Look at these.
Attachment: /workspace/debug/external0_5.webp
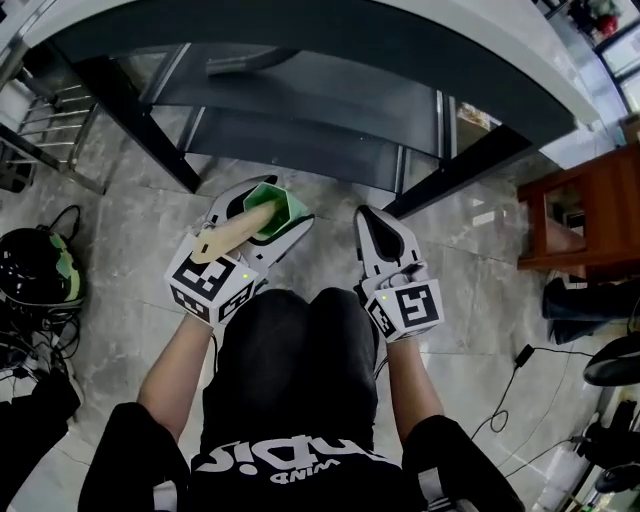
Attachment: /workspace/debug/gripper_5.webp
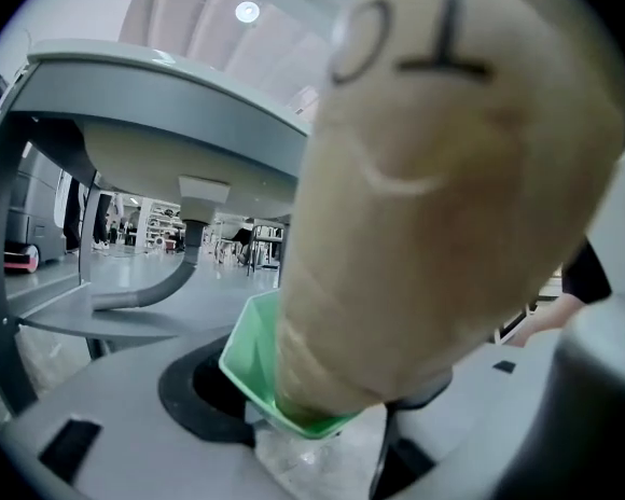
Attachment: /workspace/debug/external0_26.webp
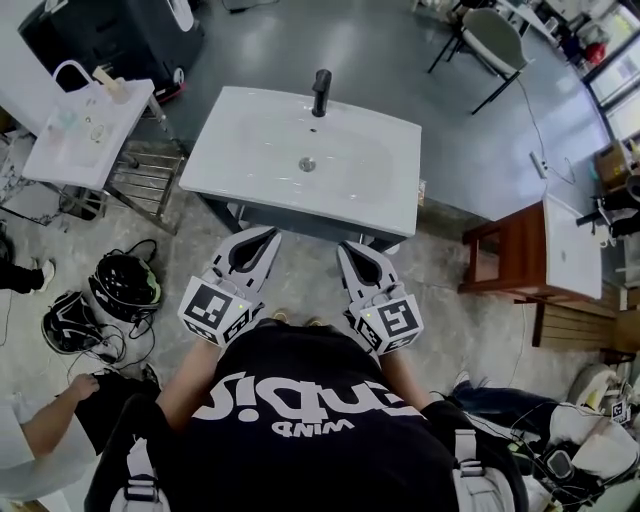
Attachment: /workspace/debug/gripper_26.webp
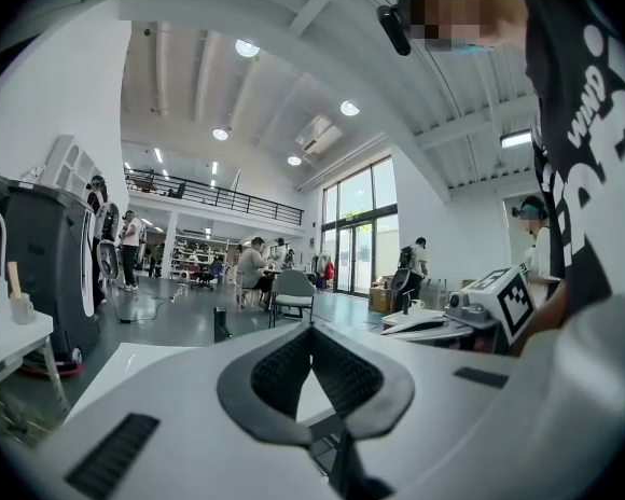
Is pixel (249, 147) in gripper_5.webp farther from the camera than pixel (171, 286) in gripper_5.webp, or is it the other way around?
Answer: Pixel (171, 286) in gripper_5.webp.
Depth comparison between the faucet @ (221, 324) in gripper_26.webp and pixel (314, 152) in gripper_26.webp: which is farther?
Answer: Pixel (314, 152) in gripper_26.webp.
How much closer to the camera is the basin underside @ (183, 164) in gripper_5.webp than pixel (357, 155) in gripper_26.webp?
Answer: 450.3 cm.
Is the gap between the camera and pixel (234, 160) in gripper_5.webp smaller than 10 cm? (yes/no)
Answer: No.
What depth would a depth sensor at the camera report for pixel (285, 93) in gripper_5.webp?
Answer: About 354.8 cm.
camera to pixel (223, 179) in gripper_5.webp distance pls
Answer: About 22.1 cm.
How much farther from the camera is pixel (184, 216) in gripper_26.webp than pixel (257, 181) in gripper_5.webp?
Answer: 414.3 cm.
